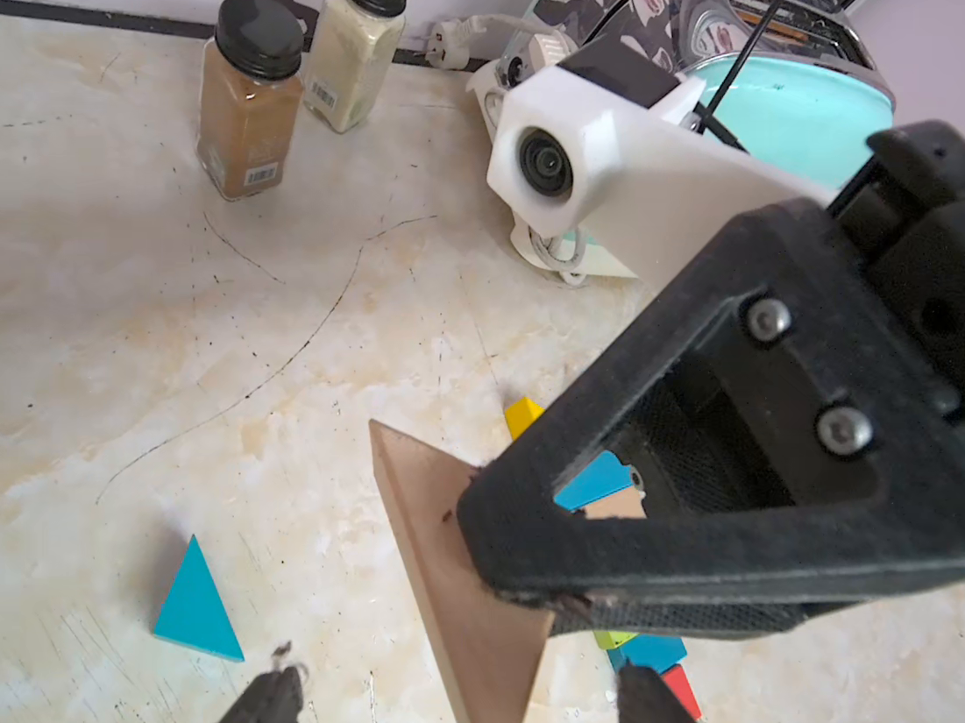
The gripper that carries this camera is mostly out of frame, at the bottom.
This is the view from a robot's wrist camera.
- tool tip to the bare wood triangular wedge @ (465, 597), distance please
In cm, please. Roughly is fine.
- 2 centimetres
